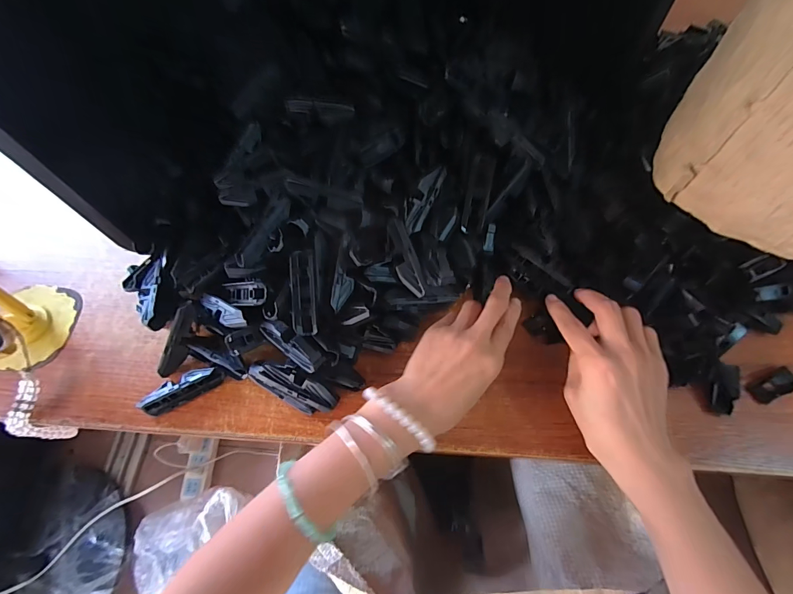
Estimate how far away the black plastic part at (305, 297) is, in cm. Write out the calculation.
Endpoints: (302, 250), (304, 335)
Physical size ≈ 7.5 cm
Size in the image = √((304 − 302)² + (335 − 250)²) = 85 px
Focal length ≈ 370 px
Distance = focal length × physical size ÷ size in the image = 370 × 7.5 ÷ 85 = 32.6 cm
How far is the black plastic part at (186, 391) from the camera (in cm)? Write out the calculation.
Endpoints: (140, 410), (220, 370)
Physical size ≈ 8.4 cm
Size in the image = √((220 − 140)² + (410 − 370)²) = 89 px
Distance = focal length × physical size ÷ size in the image = 370 × 8.4 ÷ 89 = 34.9 cm
